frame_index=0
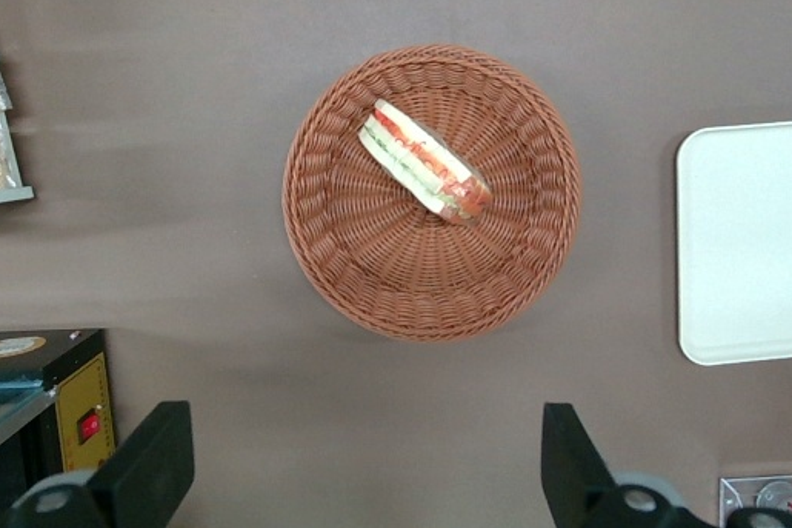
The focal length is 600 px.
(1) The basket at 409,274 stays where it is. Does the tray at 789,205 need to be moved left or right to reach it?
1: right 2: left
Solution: 2
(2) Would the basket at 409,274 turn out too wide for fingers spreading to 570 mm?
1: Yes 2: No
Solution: 2
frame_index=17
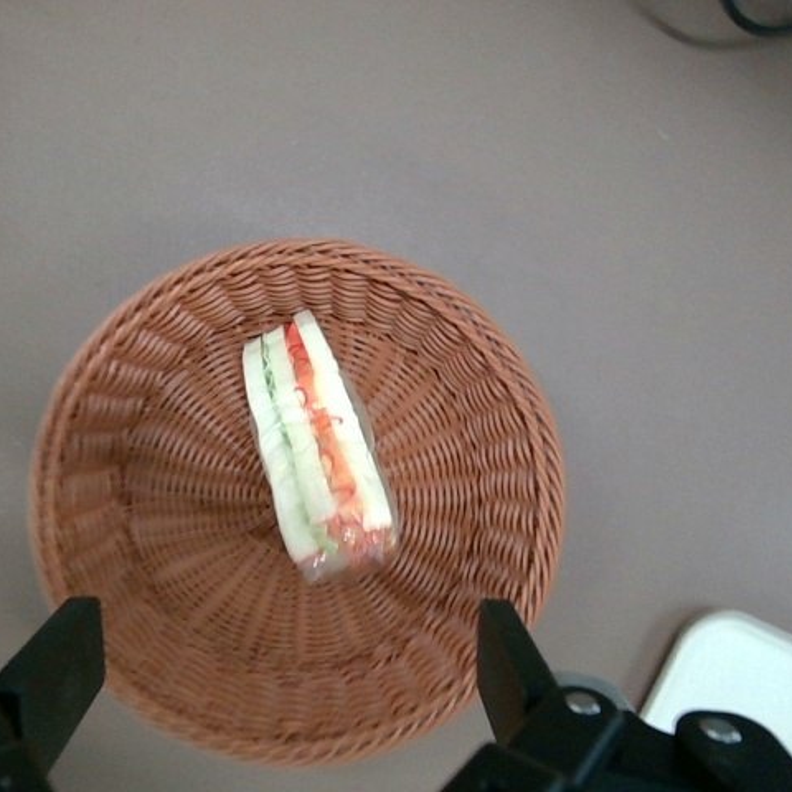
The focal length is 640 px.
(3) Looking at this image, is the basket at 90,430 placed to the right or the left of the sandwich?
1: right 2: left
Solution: 2
